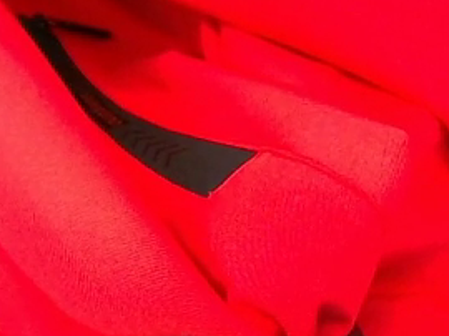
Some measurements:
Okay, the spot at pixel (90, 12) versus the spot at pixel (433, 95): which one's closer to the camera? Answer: The spot at pixel (433, 95).
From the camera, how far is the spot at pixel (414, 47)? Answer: 202 millimeters.
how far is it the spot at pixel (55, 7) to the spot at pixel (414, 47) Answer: 133 millimeters.
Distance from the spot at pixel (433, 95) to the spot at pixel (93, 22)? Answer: 127 millimeters.
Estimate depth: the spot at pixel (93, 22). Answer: 254 millimeters.
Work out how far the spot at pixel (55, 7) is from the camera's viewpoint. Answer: 258 millimeters.
